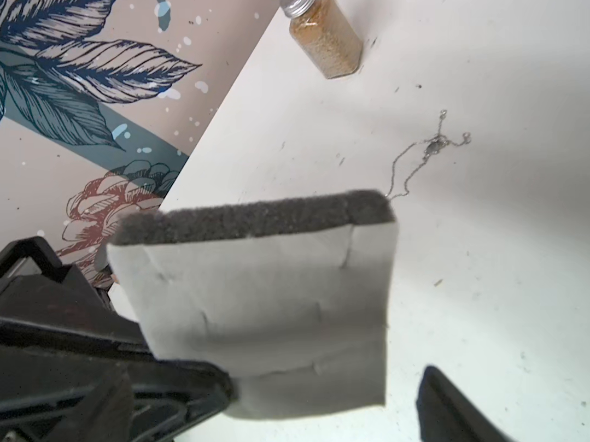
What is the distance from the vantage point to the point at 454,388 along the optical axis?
0.09 metres

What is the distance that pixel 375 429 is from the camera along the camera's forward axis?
0.31m

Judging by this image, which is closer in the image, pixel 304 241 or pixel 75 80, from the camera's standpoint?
pixel 304 241

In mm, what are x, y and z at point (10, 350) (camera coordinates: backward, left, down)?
(-110, 85, 36)

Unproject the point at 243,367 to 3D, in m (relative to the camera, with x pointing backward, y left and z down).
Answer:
(-0.110, 0.015, 0.039)

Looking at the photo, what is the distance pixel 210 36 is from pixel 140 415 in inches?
24.06

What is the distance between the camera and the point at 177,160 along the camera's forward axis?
65.7 centimetres

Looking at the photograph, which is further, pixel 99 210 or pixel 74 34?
pixel 99 210

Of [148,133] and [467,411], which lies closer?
[467,411]

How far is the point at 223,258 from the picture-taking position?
88 millimetres

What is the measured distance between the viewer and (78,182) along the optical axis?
56.4 centimetres

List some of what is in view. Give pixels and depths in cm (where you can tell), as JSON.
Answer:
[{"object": "necklace", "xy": [422, 158]}, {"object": "spice jar", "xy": [323, 33], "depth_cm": 39.2}]

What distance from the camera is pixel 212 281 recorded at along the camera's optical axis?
92 millimetres

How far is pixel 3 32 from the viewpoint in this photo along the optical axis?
431 millimetres

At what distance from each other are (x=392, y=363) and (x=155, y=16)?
1.800ft

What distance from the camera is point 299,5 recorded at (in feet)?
1.22

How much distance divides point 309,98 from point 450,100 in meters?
0.18

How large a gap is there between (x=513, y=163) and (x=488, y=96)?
0.07 metres
